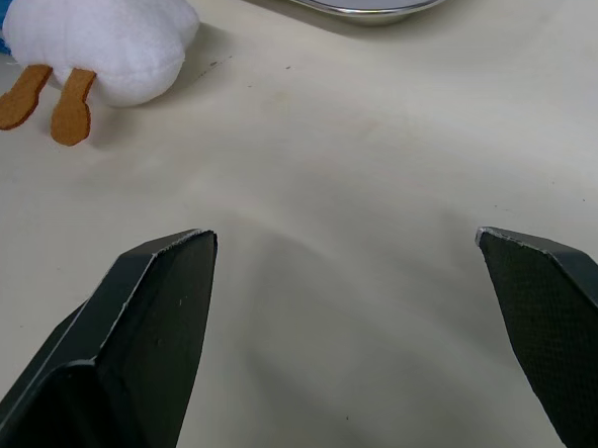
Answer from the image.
Say the depth of point 160,106.
Answer:
I'd say 18.4 centimetres.
Nearer to camera: point 436,147, or point 290,286?
Answer:
Point 290,286, it seems.
What is the Euclidean distance between point 160,106 and point 290,286?
Answer:
Around 11.1 centimetres.
